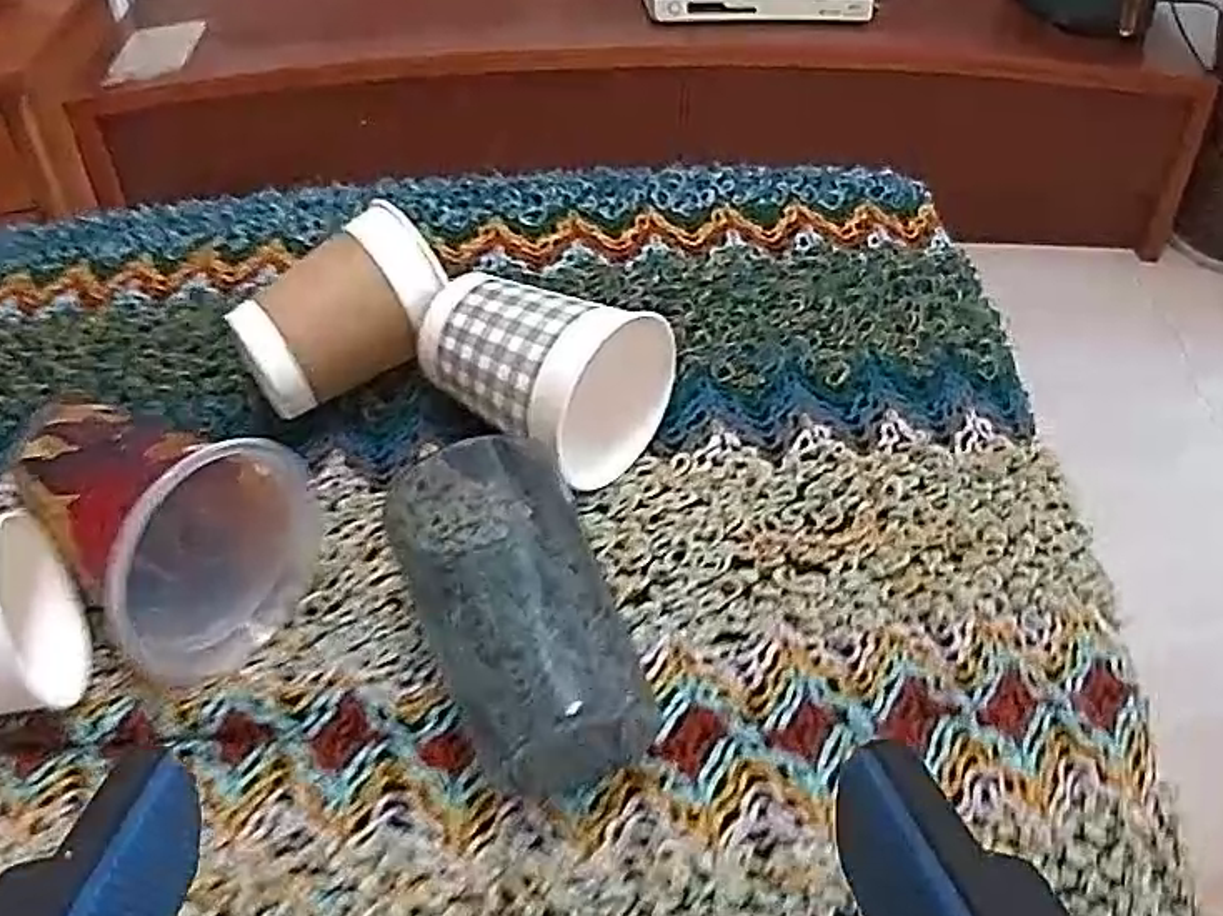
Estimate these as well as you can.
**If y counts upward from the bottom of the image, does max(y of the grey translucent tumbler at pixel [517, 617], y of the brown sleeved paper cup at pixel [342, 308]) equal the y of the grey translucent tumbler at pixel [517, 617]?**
No.

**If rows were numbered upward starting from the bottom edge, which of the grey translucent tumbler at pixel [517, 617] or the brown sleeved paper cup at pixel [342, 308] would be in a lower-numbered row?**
The grey translucent tumbler.

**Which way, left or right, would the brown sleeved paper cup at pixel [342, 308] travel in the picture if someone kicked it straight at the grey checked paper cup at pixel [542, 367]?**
Right.

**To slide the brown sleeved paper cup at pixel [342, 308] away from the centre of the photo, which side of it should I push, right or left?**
Right.

